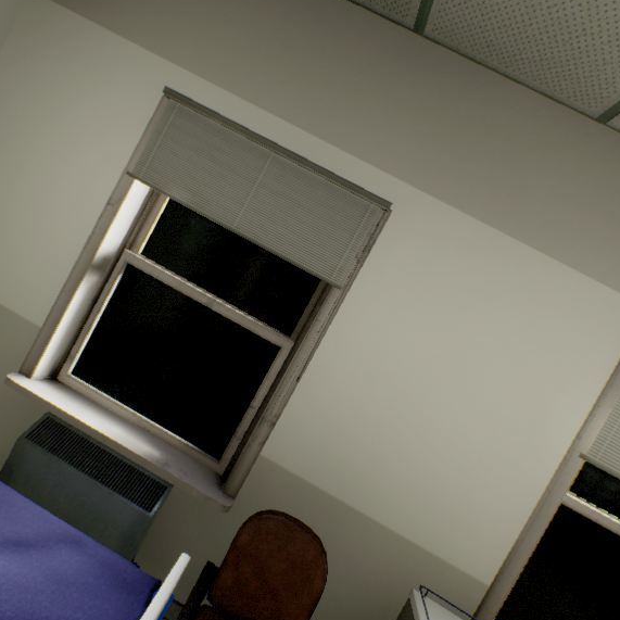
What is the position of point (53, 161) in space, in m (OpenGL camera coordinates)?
(-1.40, 0.81, -1.92)

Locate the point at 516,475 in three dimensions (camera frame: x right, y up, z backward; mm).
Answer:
(1040, -832, -1736)

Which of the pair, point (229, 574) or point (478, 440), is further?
point (478, 440)

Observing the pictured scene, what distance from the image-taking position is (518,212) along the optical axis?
176cm

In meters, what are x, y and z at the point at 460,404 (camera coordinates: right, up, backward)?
(0.77, -0.48, -1.76)

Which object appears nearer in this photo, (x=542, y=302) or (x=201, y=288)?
(x=542, y=302)

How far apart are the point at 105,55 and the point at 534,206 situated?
2.41 meters

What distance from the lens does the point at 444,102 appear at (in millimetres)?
1794

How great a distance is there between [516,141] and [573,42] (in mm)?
409

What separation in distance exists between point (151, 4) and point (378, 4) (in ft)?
3.98

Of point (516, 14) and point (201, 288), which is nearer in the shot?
point (516, 14)

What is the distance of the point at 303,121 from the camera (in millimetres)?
1838

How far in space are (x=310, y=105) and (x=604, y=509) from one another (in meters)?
2.69

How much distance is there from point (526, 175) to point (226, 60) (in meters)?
1.67

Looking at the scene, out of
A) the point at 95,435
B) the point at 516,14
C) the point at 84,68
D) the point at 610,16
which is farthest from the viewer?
the point at 84,68

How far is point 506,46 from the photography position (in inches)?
63.3

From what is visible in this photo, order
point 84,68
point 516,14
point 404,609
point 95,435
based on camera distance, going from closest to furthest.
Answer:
1. point 516,14
2. point 404,609
3. point 95,435
4. point 84,68

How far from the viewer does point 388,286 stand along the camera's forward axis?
1794 mm

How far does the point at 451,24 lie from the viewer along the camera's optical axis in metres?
1.65

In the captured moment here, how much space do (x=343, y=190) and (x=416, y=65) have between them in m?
0.75

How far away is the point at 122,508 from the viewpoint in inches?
67.7

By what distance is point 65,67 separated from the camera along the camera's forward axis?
6.32 ft

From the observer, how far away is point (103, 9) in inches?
75.6
